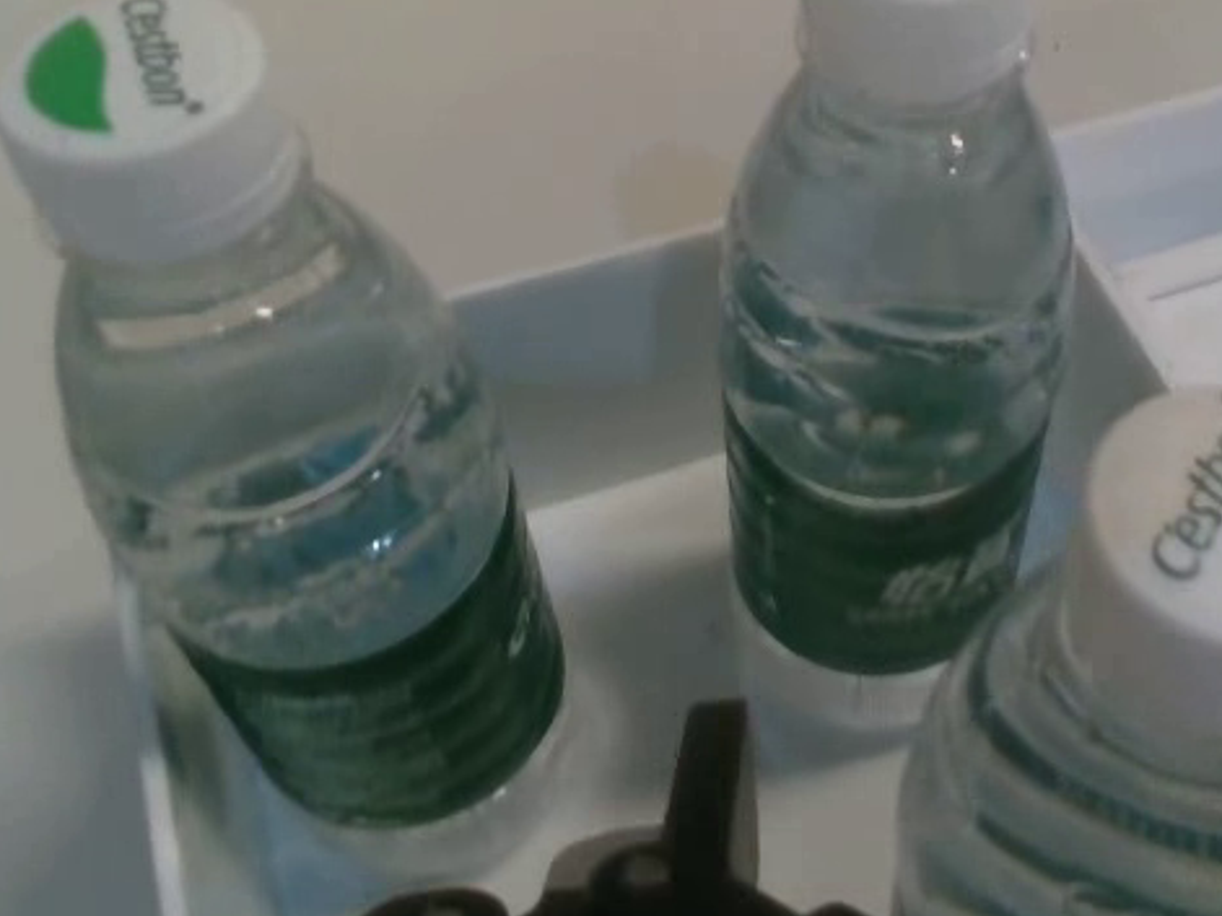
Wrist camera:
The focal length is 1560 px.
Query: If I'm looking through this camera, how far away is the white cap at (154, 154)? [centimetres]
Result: 17.7 cm
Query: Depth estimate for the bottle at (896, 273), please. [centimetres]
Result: 22.8 cm
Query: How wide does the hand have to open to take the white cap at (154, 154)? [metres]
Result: 0.029 m
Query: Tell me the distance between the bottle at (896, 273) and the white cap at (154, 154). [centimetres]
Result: 10.0 cm
